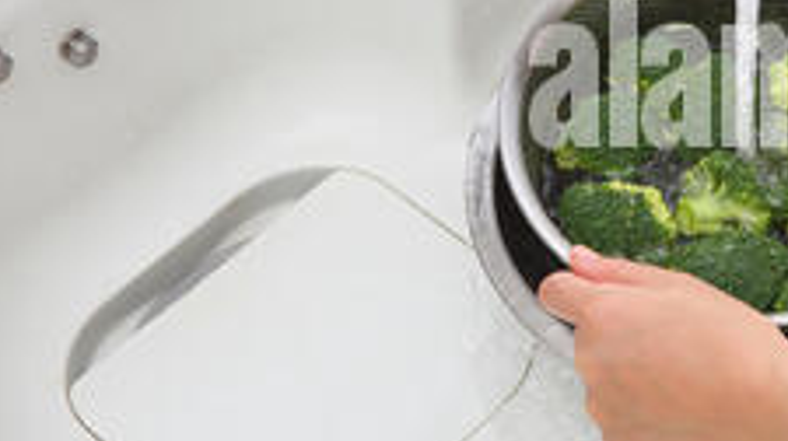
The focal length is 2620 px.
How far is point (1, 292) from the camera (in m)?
1.18
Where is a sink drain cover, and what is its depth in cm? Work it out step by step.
Location: (299, 365)
Edge pixels: (96, 435), (495, 299)
Span in pixels = √((495 − 96)² + (435 − 299)²) = 422 px
Actual span ≈ 19.0 cm
Distance = focal length × actual span ÷ span in pixels = 2620 × 19.0 ÷ 422 = 118.0 cm
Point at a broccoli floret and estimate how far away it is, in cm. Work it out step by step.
Location: (618, 218)
Edge pixels: (562, 208), (674, 229)
Span in pixels = √((674 − 562)² + (229 − 208)²) = 114 px
Actual span ≈ 4.8 cm
Distance = focal length × actual span ÷ span in pixels = 2620 × 4.8 ÷ 114 = 110.3 cm
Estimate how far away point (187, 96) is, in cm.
123.9
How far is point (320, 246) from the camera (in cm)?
122.1
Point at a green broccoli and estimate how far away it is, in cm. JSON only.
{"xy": [737, 264], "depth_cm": 109.2}
